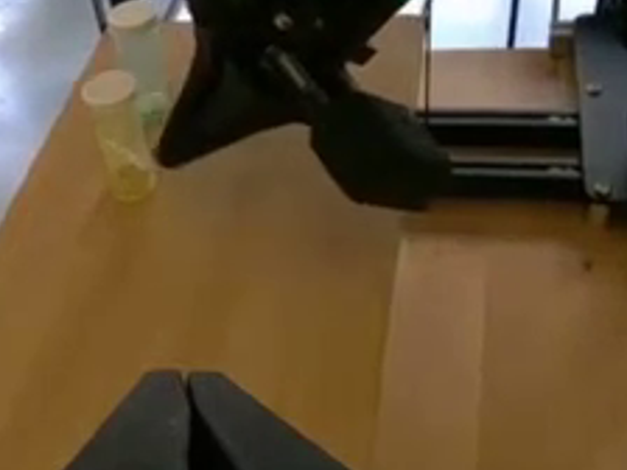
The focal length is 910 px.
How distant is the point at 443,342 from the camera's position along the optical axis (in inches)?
22.50

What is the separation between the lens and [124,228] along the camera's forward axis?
44.4cm

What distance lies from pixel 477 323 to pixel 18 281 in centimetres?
28.8

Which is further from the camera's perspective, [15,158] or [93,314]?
[15,158]

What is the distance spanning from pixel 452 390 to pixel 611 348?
9.3 cm

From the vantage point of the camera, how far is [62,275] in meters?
0.422

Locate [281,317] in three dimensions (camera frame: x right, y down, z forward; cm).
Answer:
(-1.5, 3.5, 39.5)

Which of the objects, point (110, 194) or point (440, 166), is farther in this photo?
point (110, 194)

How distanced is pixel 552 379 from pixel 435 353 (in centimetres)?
6.4

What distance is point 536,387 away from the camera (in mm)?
544

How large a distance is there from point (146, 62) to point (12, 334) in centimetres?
18.8

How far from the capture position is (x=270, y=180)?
1.520 ft

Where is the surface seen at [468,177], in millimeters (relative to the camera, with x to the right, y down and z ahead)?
(100, -39, 659)

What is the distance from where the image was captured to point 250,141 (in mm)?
488

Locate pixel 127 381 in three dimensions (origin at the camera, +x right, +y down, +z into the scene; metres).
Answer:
(-0.078, 0.062, 0.373)

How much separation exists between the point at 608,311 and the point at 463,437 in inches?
5.00

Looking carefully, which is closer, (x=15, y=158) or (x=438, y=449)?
(x=438, y=449)

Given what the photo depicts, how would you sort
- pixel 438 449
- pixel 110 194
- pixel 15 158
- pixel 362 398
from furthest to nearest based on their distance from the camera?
pixel 15 158 > pixel 438 449 > pixel 110 194 > pixel 362 398

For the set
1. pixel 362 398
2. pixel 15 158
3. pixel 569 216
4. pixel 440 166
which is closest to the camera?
pixel 362 398

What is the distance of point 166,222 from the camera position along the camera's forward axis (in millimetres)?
445

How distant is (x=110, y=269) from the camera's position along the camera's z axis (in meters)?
0.424

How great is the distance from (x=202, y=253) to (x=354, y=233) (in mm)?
70

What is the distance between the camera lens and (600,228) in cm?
63.6
